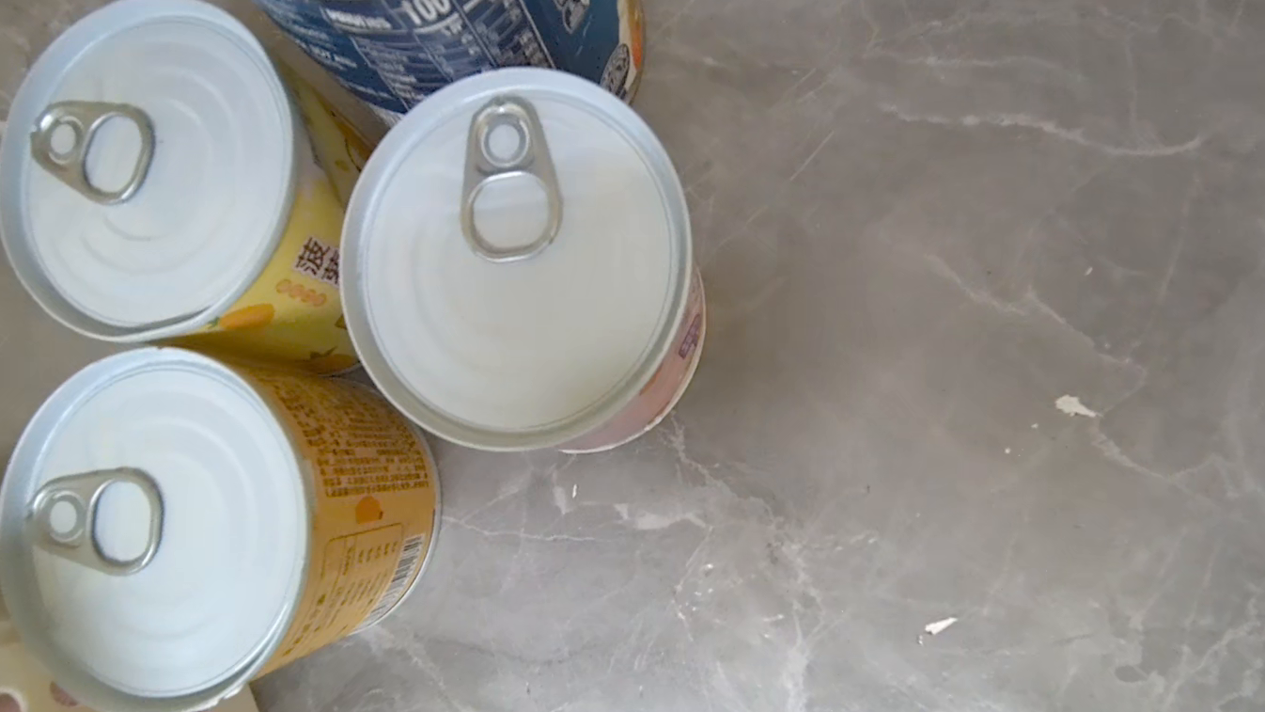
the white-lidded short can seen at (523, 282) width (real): 76 millimetres
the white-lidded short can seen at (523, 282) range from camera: 135 millimetres
